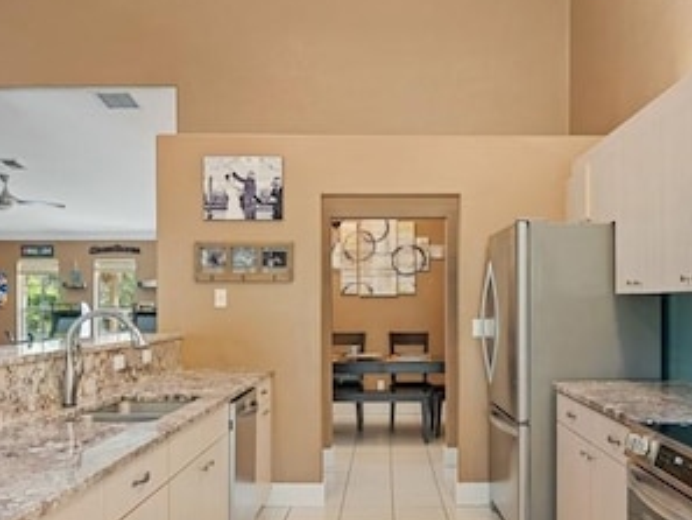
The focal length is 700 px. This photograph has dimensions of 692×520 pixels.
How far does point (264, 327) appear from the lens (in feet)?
15.7

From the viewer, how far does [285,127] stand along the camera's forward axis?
18.8ft

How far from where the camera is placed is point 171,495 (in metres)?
2.45

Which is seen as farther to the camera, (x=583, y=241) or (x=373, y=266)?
(x=373, y=266)

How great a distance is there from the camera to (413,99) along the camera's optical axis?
18.9 ft

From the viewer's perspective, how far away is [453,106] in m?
5.74

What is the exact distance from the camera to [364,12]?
5.81 meters

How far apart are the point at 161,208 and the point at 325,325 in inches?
53.3

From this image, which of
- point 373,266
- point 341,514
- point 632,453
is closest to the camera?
point 632,453

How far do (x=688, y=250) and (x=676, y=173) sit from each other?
1.12 feet

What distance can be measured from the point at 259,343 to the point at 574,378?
2148 millimetres

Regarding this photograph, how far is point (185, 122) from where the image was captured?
577 cm

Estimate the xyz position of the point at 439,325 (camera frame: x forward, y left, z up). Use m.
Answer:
(8.56, -1.17, -0.83)

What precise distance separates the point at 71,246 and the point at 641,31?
40.4ft

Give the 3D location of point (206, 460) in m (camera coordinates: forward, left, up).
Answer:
(2.96, 0.58, -0.86)

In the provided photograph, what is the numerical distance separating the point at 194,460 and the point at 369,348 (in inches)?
236

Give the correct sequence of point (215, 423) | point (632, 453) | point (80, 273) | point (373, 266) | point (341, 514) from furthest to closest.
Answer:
1. point (80, 273)
2. point (373, 266)
3. point (341, 514)
4. point (215, 423)
5. point (632, 453)

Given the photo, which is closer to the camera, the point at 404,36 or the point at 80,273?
the point at 404,36

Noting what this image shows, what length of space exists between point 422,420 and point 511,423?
4.01m

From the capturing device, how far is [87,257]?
14103mm

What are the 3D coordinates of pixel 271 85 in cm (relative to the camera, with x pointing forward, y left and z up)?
(577, 57, 137)

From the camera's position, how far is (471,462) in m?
4.54

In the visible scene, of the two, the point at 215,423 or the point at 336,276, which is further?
the point at 336,276
